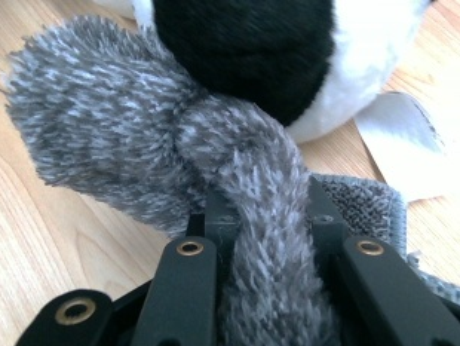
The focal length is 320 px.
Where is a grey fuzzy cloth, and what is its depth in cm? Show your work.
Location: (135, 137)
Endpoints: (41, 35), (339, 324)
Size in the image = √((339 − 41)² + (324 − 35)²) = 415 px
Physical size ≈ 11.1 cm
Distance = focal length × physical size / size in the image = 320 × 11.1 / 415 = 8.6 cm
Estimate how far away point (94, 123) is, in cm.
9.1
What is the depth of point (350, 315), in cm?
6.7
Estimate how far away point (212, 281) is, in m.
0.063
